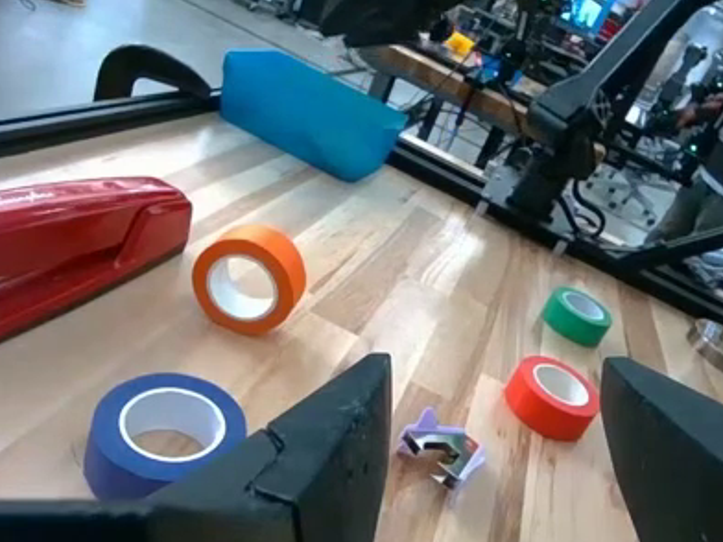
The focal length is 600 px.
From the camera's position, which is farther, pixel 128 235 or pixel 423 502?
pixel 128 235

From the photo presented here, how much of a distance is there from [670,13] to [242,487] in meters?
0.740

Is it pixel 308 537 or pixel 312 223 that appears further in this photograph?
pixel 312 223

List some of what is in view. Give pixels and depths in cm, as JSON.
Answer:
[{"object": "staple remover", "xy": [441, 450], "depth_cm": 32.5}, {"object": "blue-looking roll", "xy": [166, 434], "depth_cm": 29.1}, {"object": "stapler", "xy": [19, 264], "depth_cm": 30.4}]

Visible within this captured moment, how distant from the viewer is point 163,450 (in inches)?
11.16

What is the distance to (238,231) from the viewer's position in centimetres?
36.4

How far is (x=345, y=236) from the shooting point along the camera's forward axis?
54.6cm

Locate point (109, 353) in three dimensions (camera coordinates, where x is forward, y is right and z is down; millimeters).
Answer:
(328, -129, 43)

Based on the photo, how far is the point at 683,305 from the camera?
713mm

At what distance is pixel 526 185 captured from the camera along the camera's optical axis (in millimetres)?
722

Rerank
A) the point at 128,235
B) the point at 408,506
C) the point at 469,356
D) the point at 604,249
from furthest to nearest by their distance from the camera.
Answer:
the point at 604,249 → the point at 469,356 → the point at 128,235 → the point at 408,506

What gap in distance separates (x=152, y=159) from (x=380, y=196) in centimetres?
23.8

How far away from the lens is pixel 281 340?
1.262ft

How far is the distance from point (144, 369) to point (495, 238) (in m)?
0.459

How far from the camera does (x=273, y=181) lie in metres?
0.596

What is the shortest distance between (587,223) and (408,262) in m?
0.335

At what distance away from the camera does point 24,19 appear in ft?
11.557

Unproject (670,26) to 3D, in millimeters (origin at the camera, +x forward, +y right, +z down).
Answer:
(639, 350, -278)
